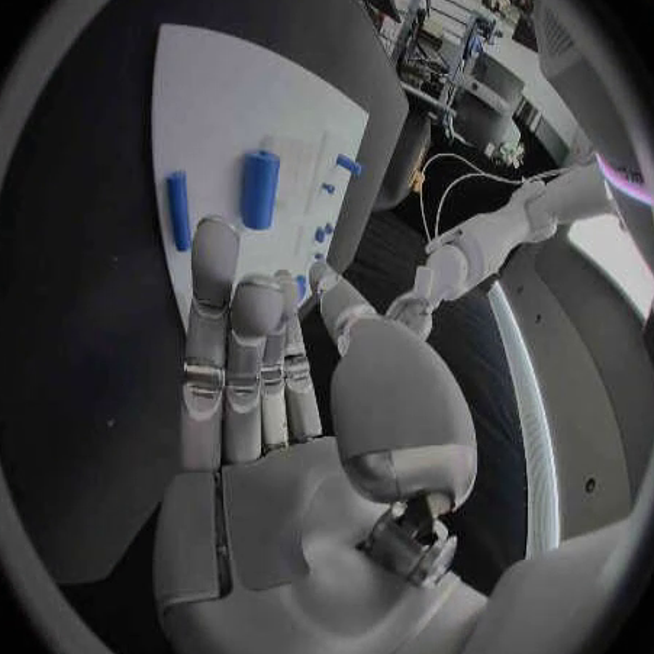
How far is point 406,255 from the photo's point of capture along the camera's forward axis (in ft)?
6.730

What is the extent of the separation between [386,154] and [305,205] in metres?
0.459

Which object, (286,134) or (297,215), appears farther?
(297,215)

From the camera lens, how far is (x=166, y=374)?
0.566 feet

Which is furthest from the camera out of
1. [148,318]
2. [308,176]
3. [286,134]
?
[308,176]

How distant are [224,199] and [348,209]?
40.6 cm

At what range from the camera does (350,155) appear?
0.318 metres

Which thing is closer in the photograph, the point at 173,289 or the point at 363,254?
the point at 173,289

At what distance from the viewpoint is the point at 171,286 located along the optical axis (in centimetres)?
14.3

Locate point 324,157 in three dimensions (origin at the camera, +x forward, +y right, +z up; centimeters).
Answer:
(24.6, -0.3, 19.9)

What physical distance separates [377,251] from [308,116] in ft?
5.711

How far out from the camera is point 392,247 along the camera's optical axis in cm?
200.7

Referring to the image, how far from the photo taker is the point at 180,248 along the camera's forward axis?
0.120 meters

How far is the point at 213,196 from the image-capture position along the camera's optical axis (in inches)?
5.45

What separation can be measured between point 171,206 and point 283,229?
0.583 ft

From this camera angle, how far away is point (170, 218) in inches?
4.35

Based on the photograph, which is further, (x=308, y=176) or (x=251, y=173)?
(x=308, y=176)

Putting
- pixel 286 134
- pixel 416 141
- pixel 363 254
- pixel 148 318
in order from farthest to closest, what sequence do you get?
pixel 363 254 > pixel 416 141 > pixel 286 134 > pixel 148 318

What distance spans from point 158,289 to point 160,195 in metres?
0.067

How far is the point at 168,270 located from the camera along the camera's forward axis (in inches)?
5.18

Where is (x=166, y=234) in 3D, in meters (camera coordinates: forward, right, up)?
(0.113, -0.124, 0.058)

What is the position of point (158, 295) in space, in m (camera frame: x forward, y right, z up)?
(0.133, -0.148, 0.023)

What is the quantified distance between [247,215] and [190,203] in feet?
0.183
